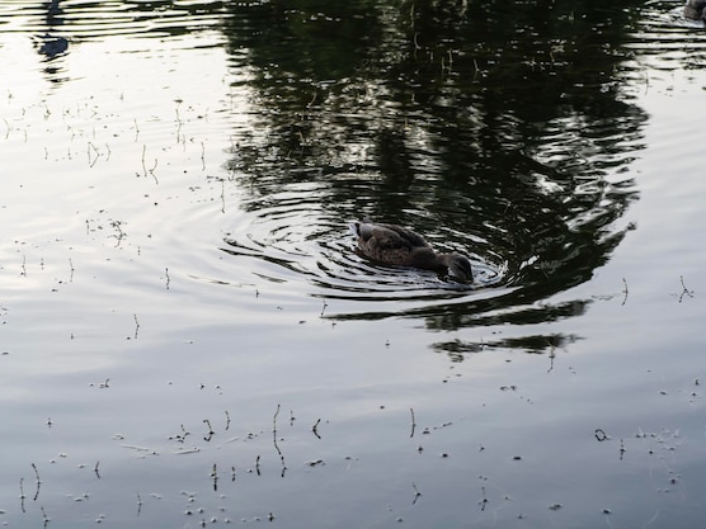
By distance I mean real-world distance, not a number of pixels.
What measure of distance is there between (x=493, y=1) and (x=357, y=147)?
44.6 ft

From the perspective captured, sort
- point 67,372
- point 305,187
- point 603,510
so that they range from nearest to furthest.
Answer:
point 603,510 → point 67,372 → point 305,187

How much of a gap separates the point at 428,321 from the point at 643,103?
10053mm

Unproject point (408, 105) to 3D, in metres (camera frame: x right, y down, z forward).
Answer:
(0.95, -2.73, 20.61)

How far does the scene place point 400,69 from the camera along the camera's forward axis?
2359 cm

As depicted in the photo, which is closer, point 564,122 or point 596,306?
point 596,306

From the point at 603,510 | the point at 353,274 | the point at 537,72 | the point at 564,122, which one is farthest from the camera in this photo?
the point at 537,72

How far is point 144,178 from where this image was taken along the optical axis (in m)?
17.1

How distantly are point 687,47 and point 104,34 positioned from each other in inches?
517

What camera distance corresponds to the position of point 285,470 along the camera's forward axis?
9.05 m

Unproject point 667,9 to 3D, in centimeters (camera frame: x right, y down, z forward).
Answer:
(743, -604, 2830)

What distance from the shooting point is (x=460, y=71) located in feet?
75.7

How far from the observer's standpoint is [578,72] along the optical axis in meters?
22.6

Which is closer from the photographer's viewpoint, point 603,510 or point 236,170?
point 603,510

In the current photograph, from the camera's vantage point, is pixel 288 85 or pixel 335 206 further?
pixel 288 85

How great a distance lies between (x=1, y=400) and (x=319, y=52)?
53.1ft

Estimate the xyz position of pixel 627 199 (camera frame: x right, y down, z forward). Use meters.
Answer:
(3.52, -0.83, 15.32)

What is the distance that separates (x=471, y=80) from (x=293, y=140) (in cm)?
505

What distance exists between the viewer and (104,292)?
507 inches

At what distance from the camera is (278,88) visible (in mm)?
22298

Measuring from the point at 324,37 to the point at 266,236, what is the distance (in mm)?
13413

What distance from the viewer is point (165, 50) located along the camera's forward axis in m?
26.1

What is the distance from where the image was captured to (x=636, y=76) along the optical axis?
22088 millimetres
